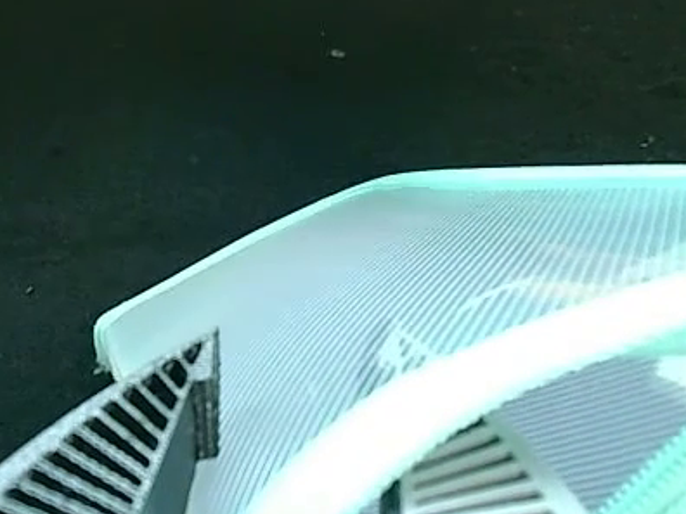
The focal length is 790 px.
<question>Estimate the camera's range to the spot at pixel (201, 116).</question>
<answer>0.317 m</answer>
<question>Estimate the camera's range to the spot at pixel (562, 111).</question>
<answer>0.315 m</answer>
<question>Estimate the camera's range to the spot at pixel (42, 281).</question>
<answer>0.283 m</answer>
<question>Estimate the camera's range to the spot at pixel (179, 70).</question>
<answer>0.327 m</answer>
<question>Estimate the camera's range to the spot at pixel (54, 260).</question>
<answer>0.287 m</answer>
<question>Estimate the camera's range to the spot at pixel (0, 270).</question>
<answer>0.285 m</answer>
